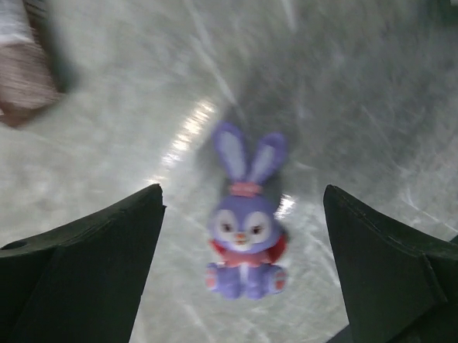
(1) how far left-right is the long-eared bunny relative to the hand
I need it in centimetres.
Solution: right 0.3
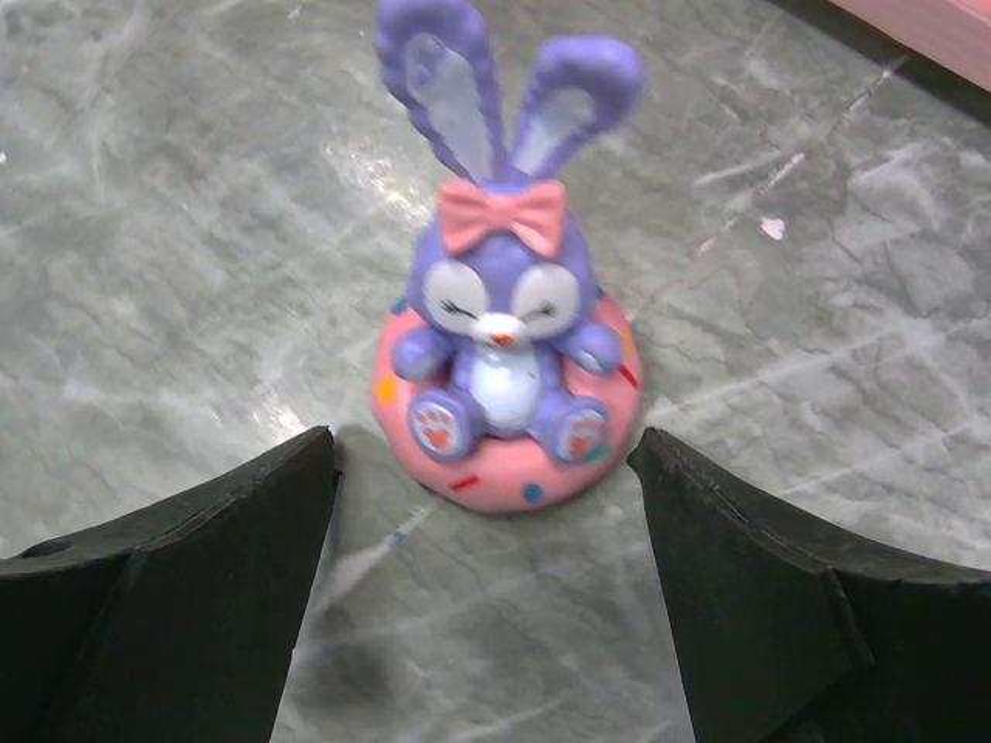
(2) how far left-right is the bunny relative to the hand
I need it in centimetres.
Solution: right 0.5
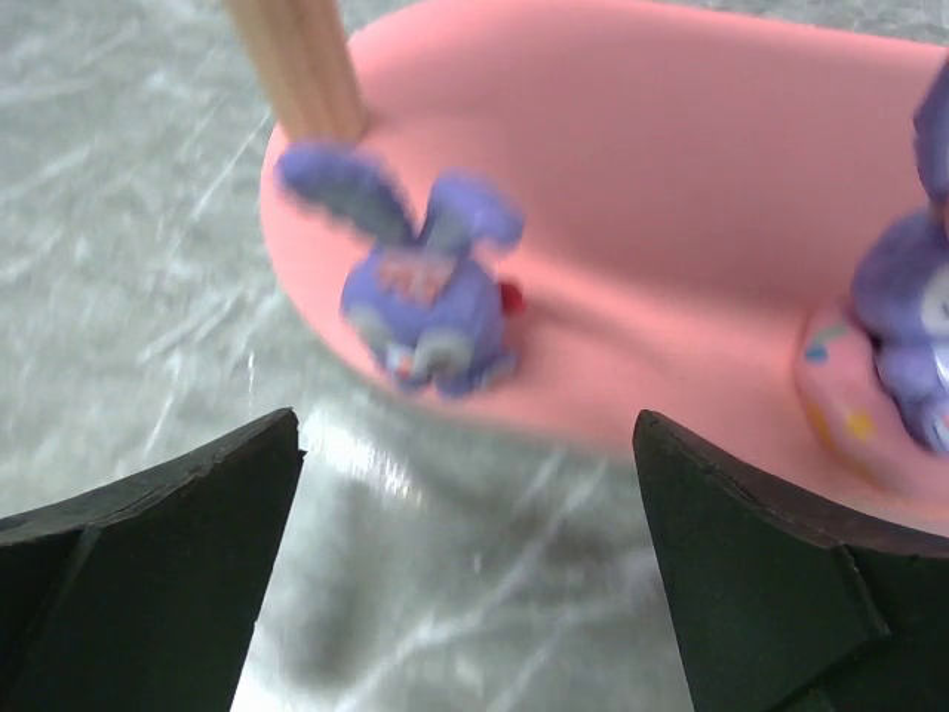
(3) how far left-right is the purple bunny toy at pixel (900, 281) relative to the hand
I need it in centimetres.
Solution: right 9.7
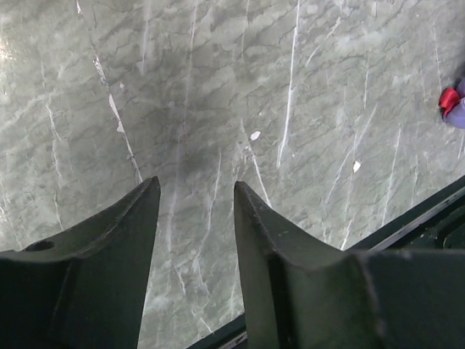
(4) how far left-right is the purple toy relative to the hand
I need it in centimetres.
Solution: right 23.2
